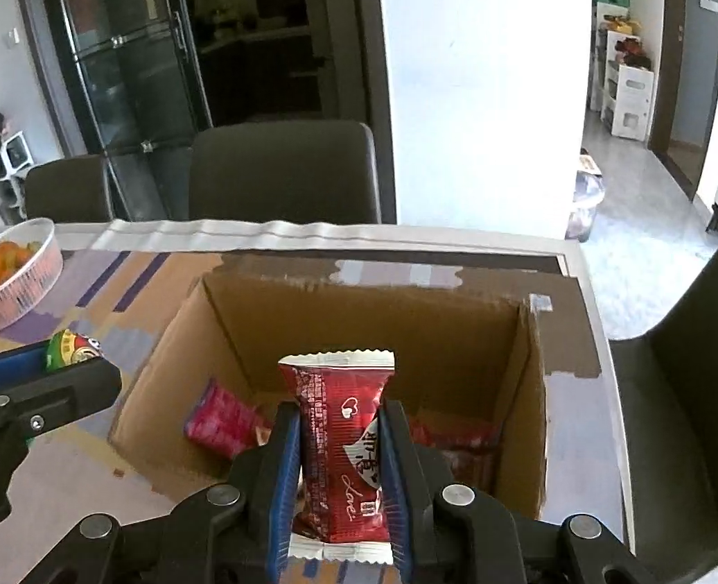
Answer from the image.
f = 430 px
distance from camera to the red snack packet at (339,431)?
approximately 0.3 ft
How far back from the lens is the box at (367,320)?
approximately 1.0 ft
Who is nearer to the camera, the surface at (124,15) or the surface at (606,8)?
the surface at (124,15)
In terms of distance to the camera, which is greater: the surface at (206,16) or the surface at (536,510)?
the surface at (206,16)
Tell me: the surface at (287,30) or the surface at (47,74), which is nearer the camera?
the surface at (47,74)
Please verify whether the lens is less than 0.1 ft from the surface at (281,490).
no
Estimate, in the real 3D scene, the distance from the box at (367,320) to the red snack packet at (339,431).
approximately 0.6 ft
